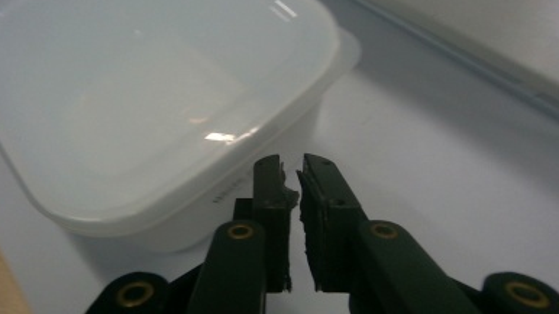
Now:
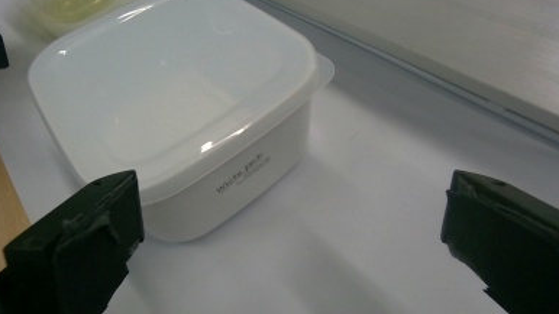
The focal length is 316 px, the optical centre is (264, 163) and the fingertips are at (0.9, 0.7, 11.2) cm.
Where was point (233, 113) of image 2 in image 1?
[240, 107]
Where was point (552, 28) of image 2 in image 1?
out of view
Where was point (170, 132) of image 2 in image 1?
[159, 125]
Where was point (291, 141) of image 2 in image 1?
[302, 131]
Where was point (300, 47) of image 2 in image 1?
[321, 20]
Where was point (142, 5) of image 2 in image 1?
out of view
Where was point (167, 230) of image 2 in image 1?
[161, 244]
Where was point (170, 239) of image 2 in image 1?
[164, 250]
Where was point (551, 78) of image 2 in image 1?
out of view
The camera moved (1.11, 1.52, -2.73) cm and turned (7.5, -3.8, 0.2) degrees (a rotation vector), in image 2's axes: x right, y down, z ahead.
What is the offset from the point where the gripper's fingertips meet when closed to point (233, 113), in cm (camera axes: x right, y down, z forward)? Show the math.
In image 1: (240, 107)
Lens distortion: small
Corrected for the turn = (240, 107) rotated by (-7.5, 3.8, -0.2) degrees = (261, 149)
Parallax in y = 149 − 113 = 36 px
Pixels from centre = 149 − 163 = -14 px
Depth = (focal length × move down − pixels from centre × move ahead) ÷ parallax = (316 × 1.52 − (-14) × (-2.73)) ÷ 36 = (480.32 − 38.22) ÷ 36 = 442.1 ÷ 36 = 12.3 cm
Right of the camera = (x − centre x) × depth ÷ focal length = (233 − 264) × 12.3 ÷ 316 = -1.2 cm
Down from the camera = (y − centre y) × depth ÷ focal length = (113 − 163) × 12.3 ÷ 316 = -1.9 cm
Offset = (right, down, depth) − fingertips = (-1.2, -1.9, 12.3) − (0.9, 0.7, 11.2) = (-2.1, -2.6, 1.1) cm
Between the fingers? no
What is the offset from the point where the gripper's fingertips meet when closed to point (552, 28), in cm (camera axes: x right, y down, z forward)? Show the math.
In image 1: out of view, so can't triangulate
Estimated depth ≈ 20.0 cm
Right of the camera ≈ 18.4 cm
Down from the camera ≈ -8.6 cm
Offset = (right, down, depth) − fingertips = (18.4, -8.6, 20.0) − (0.9, 0.7, 11.2) = (17.5, -9.3, 8.8) cm
Between the fingers? no
